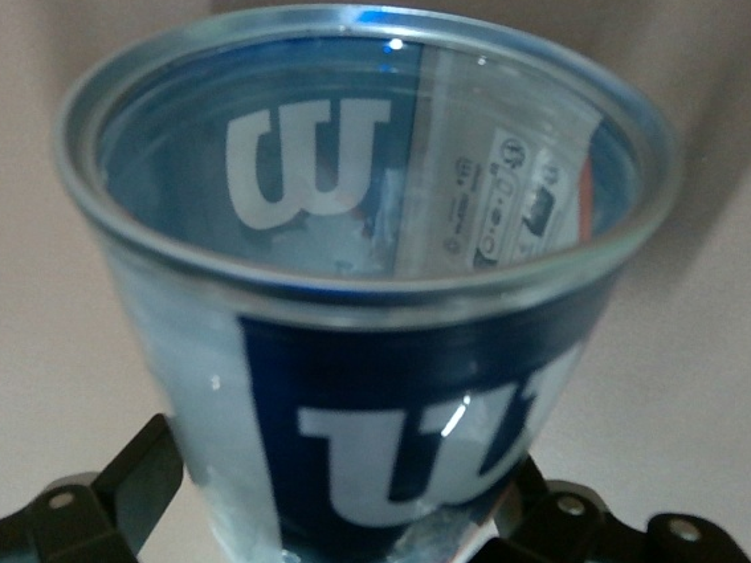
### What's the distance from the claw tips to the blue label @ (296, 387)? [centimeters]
9.3 centimeters

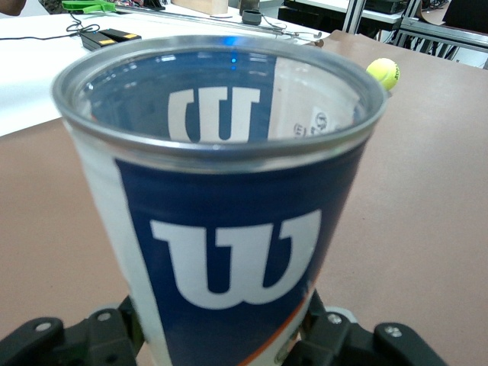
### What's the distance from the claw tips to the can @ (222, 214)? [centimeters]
11.5 centimeters

